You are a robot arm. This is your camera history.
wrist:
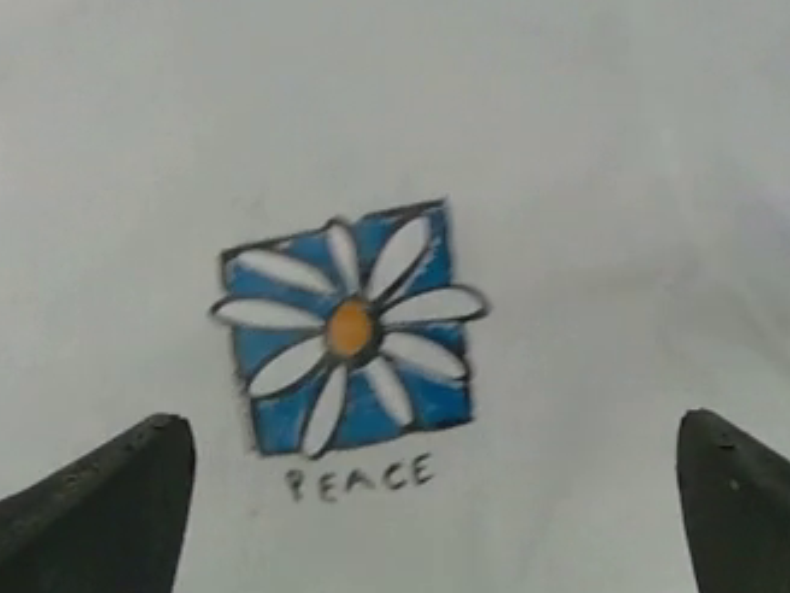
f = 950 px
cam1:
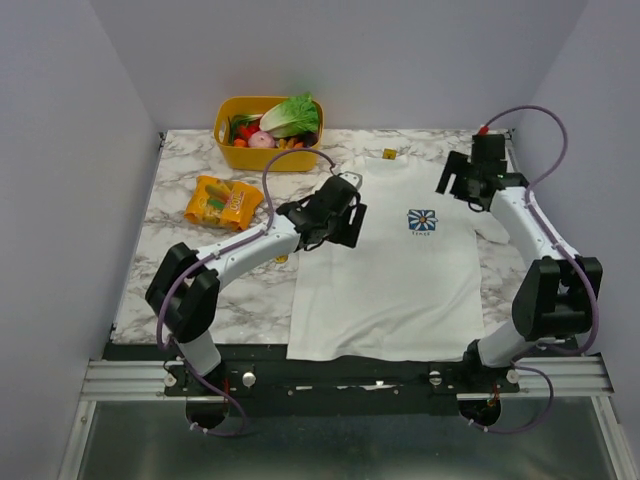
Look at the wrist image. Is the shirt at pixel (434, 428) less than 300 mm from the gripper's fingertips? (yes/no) yes
